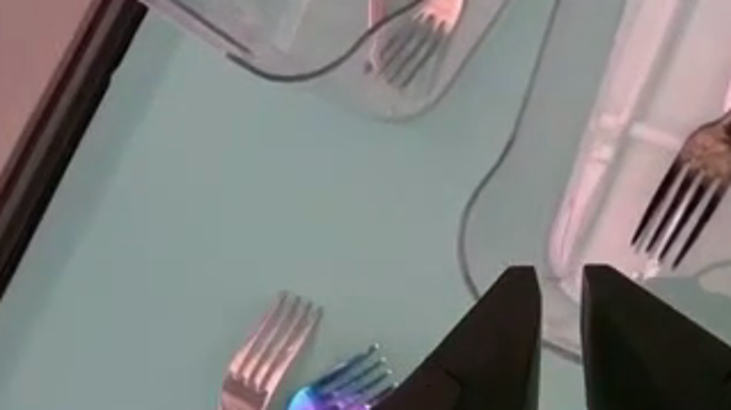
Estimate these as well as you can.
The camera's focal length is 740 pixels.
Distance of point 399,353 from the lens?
34.9 cm.
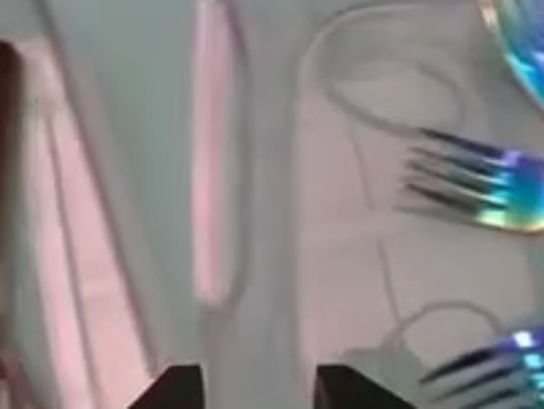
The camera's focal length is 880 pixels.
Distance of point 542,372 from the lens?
26.7 cm.
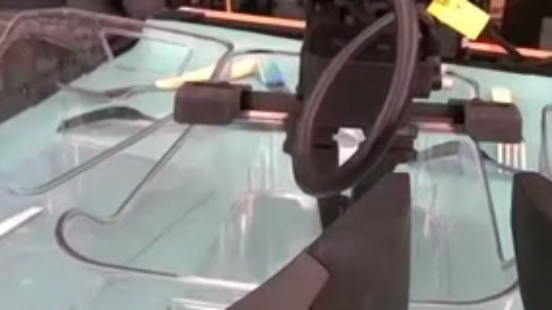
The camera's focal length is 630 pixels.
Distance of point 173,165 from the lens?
51.7 cm.
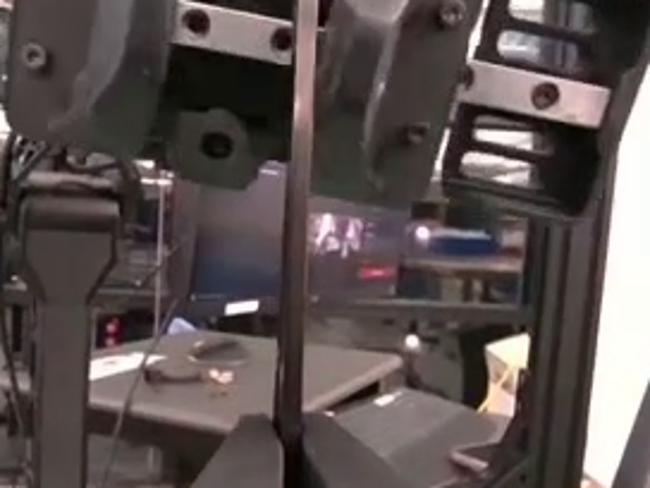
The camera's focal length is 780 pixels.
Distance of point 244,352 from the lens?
128.4 cm.
